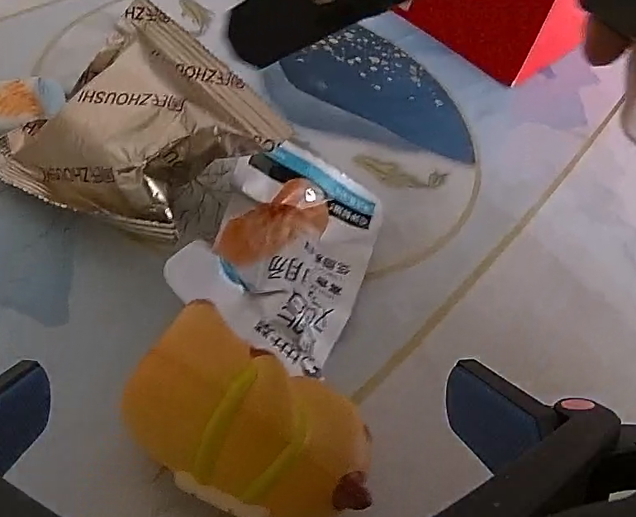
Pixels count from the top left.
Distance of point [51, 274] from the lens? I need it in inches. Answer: 8.7 inches
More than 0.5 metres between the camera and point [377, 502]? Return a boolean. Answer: False
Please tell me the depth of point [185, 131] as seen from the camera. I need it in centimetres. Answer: 22.5 centimetres
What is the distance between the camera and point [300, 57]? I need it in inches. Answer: 14.3 inches
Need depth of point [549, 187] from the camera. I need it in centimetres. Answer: 34.7 centimetres
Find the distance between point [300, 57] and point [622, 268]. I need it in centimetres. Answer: 22.7 centimetres
